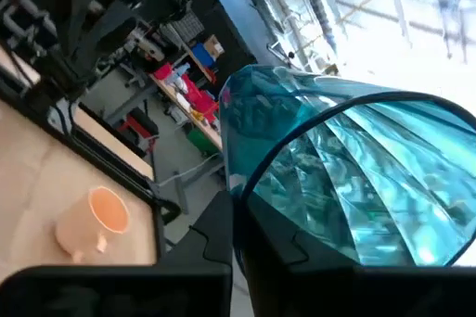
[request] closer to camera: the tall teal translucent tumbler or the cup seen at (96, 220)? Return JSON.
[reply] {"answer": "tall teal translucent tumbler"}
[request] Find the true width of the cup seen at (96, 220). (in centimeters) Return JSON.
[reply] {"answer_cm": 7.9}
